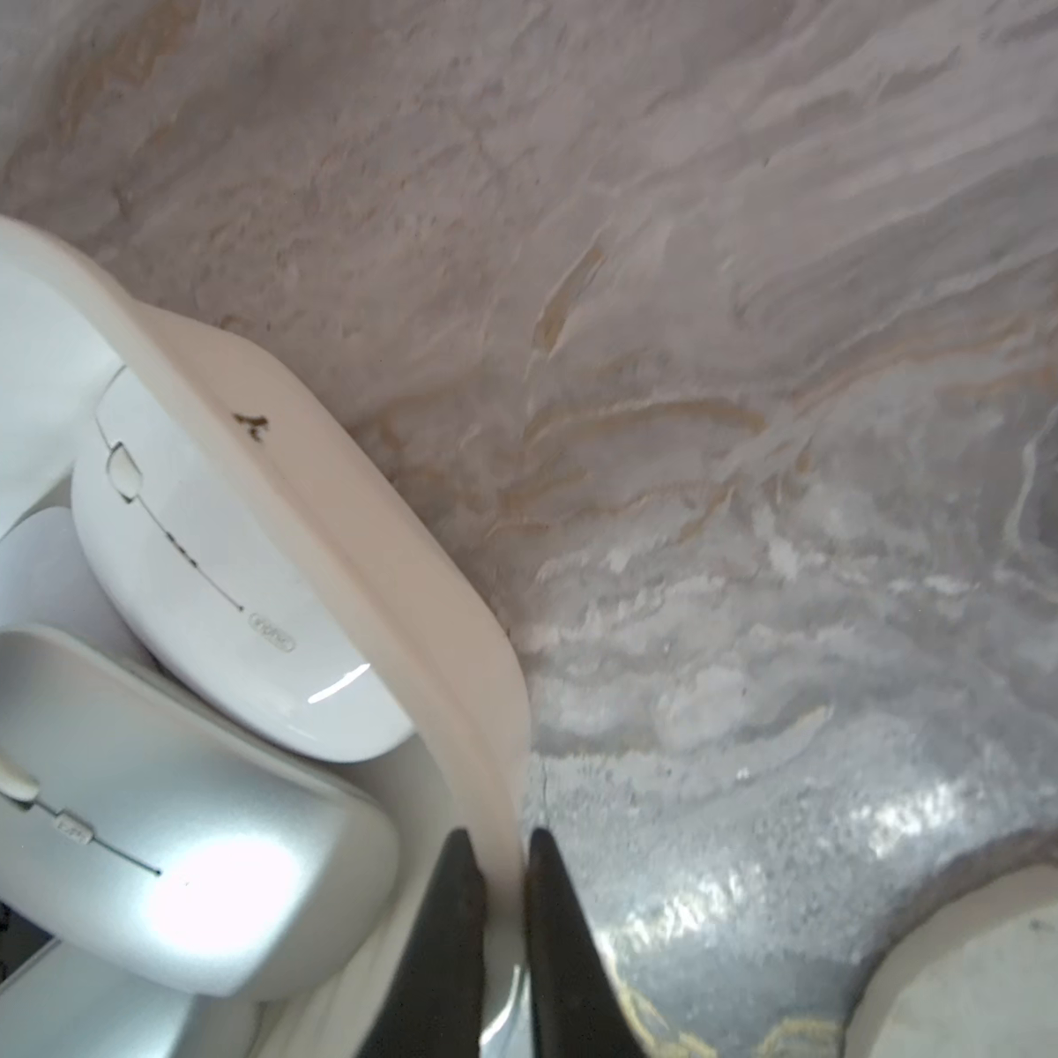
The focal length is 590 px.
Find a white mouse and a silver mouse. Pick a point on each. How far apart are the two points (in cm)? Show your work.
White mouse: pixel (225, 586), depth ≈ 12.4 cm
Silver mouse: pixel (150, 806), depth ≈ 12.1 cm
Offset across the image ≈ 4.4 cm
Depth offset = 12.4 - 12.1 = 0.3 cm
Distance = sqrt(offset across the image^2 + depth offset^2) = sqrt(4.4^2 + 0.3^2) = 4.4 cm
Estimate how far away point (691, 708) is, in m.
0.140
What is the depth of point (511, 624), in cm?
14.9
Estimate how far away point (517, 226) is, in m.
0.134
